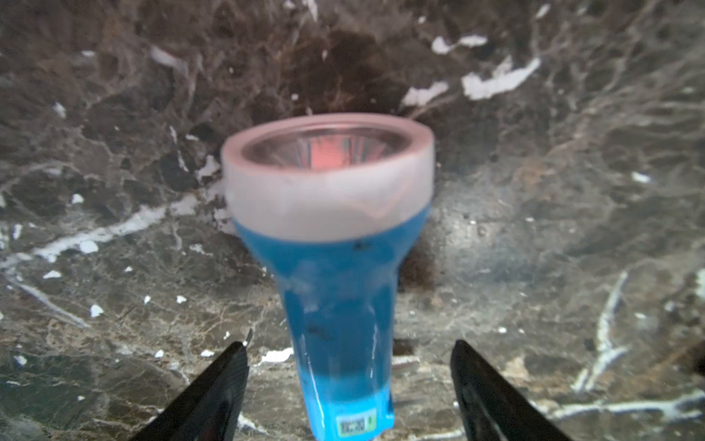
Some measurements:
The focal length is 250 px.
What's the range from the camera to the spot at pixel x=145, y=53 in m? About 0.075 m.
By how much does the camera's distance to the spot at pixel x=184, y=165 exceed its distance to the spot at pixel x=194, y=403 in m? About 0.022 m.
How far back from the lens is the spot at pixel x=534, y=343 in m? About 0.114 m.
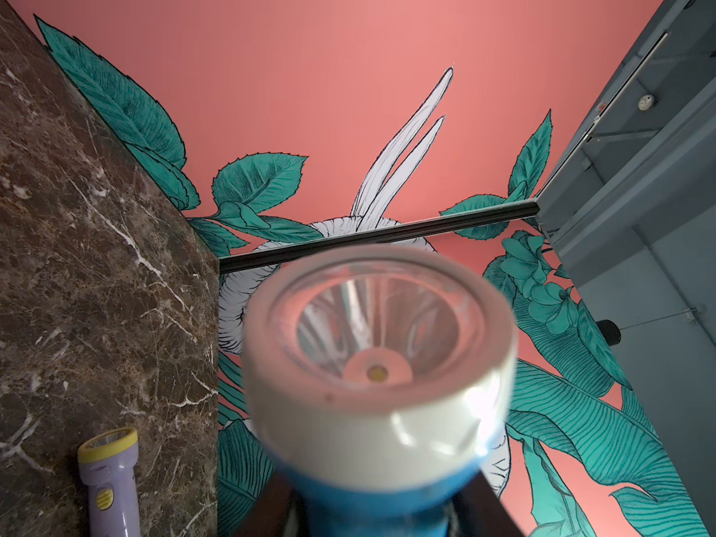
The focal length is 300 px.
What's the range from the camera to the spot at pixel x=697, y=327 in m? About 2.157 m.
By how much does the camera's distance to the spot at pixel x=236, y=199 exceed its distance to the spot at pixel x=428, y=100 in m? About 0.109 m.
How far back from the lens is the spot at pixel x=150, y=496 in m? About 0.407 m.
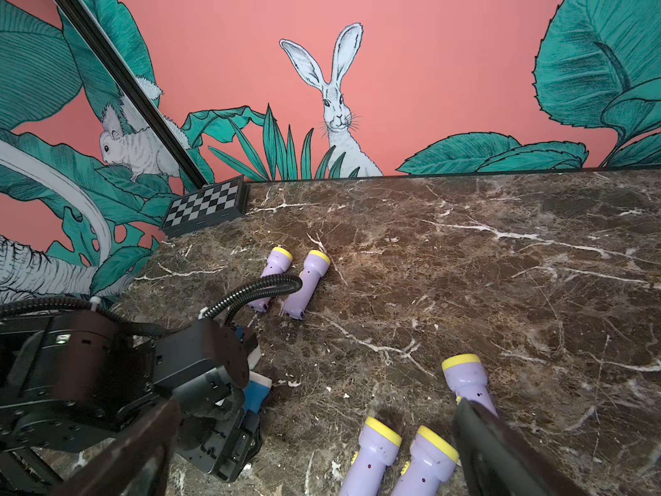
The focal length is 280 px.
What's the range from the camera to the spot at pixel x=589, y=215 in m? About 0.468 m.
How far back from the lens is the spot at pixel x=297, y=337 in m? About 0.473 m.
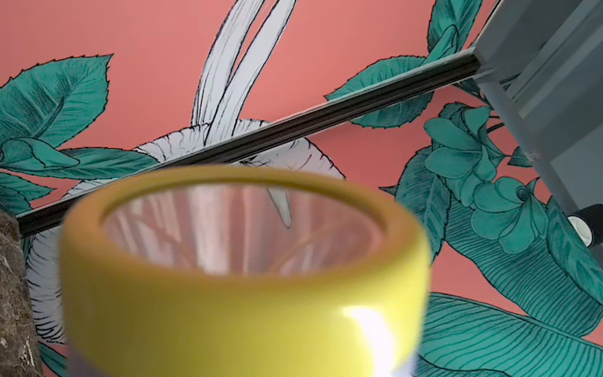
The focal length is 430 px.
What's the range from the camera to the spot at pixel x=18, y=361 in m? About 0.544 m.
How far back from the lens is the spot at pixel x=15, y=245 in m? About 0.656 m.
